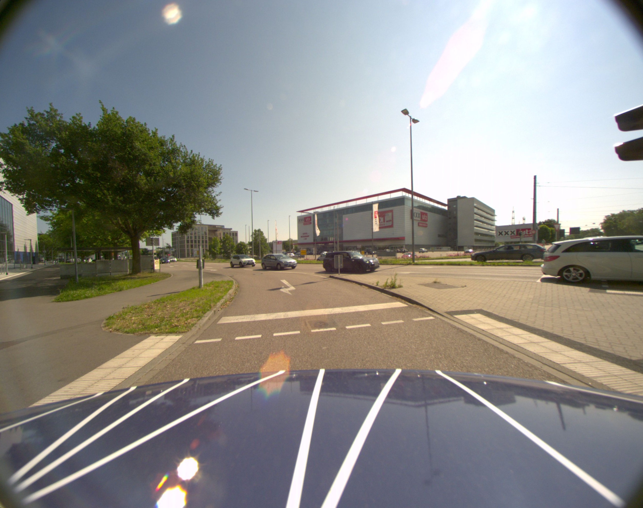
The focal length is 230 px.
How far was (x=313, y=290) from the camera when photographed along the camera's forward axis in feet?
32.0

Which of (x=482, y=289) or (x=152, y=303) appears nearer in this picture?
(x=482, y=289)

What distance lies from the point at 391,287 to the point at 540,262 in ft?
18.3

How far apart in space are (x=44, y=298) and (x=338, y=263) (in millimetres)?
13955

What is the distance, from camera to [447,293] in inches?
281

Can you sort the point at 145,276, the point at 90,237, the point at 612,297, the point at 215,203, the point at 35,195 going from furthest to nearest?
the point at 90,237, the point at 215,203, the point at 145,276, the point at 35,195, the point at 612,297

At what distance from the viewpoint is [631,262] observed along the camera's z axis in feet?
22.4

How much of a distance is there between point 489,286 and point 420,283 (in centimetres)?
222

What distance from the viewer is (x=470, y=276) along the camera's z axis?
1082 cm

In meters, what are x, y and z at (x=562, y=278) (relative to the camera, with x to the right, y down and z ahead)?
(8.66, 0.80, 8.14)

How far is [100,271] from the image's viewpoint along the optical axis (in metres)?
18.8

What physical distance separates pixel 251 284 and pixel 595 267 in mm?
14002

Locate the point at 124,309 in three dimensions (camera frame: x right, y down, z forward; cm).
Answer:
(-662, 177, 755)

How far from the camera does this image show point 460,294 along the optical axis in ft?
23.0

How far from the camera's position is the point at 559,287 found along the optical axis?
7602 millimetres

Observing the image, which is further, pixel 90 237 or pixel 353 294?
pixel 90 237

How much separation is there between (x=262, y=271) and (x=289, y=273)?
474 cm

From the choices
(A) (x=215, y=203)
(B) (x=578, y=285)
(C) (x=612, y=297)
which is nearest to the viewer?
(C) (x=612, y=297)

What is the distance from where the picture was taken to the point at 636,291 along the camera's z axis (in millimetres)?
6553

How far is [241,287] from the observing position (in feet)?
37.7

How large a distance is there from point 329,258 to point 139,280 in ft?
42.7

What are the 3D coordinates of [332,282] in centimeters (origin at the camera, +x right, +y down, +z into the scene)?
(49, 133, 1169)

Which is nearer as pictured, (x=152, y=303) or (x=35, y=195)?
(x=152, y=303)
